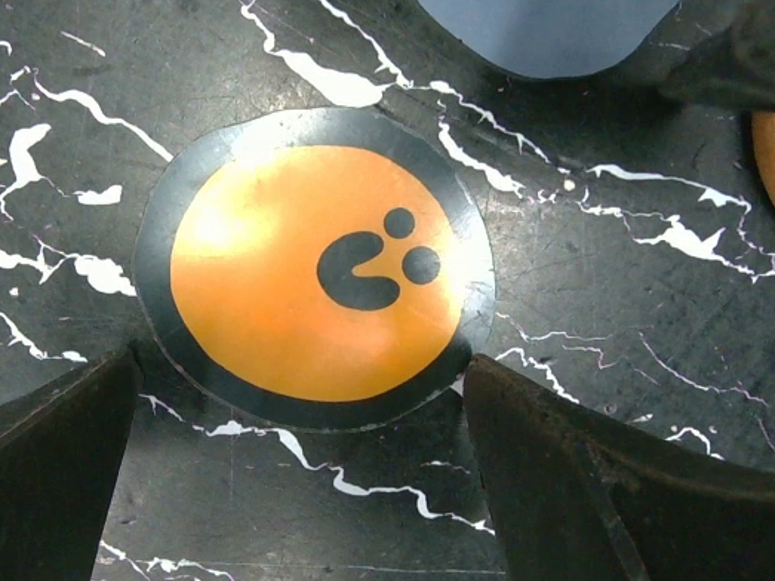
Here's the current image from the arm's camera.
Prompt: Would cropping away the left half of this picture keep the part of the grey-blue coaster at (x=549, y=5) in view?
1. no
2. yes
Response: 2

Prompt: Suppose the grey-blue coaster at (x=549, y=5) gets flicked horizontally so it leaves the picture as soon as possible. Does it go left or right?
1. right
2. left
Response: 1

